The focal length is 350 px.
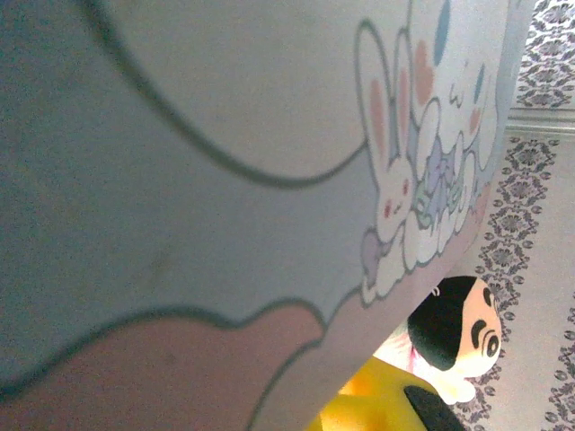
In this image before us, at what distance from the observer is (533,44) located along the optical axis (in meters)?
0.463

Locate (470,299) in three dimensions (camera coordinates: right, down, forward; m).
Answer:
(0.201, 0.086, 0.374)

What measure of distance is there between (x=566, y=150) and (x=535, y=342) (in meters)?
0.314

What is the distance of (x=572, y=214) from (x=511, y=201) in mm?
84

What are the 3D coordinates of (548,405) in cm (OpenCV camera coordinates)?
(38.2, 26.7, 50.0)

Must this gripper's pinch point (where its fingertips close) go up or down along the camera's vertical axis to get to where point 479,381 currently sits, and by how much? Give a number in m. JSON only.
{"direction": "down", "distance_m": 0.221}

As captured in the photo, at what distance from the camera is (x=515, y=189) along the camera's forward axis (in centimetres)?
59.7

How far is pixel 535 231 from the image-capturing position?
56.5cm

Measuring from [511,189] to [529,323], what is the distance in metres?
0.221

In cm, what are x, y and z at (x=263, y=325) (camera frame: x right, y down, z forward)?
(-0.3, 1.6, 5.3)

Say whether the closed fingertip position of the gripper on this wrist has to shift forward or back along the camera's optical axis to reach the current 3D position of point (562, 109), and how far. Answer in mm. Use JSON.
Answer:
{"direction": "forward", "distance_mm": 471}

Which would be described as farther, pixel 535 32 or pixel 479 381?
pixel 479 381

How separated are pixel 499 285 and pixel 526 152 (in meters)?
0.235

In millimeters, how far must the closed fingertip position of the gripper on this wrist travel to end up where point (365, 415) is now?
38

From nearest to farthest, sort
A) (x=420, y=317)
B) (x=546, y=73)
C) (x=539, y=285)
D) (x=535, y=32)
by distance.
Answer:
(x=420, y=317) → (x=535, y=32) → (x=546, y=73) → (x=539, y=285)

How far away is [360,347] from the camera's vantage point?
0.075m

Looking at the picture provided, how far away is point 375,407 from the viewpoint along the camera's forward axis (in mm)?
59

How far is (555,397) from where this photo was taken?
49.9 centimetres

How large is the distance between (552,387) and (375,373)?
2.003ft

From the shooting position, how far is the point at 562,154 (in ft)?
1.882

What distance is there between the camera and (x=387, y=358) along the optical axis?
37.0cm

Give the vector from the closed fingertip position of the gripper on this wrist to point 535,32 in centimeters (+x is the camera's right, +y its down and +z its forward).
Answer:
(32.2, -27.1, 35.2)

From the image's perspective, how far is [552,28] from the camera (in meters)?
0.433

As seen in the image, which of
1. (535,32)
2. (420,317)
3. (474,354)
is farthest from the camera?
(535,32)

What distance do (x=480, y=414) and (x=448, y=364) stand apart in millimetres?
271

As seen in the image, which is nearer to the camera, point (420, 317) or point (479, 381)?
point (420, 317)
